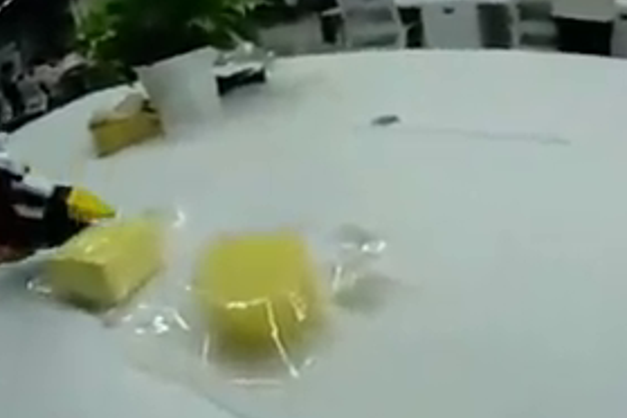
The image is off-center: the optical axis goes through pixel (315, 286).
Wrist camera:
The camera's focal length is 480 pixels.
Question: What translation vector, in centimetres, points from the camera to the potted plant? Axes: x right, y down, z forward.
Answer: (-27.4, -43.5, 73.2)

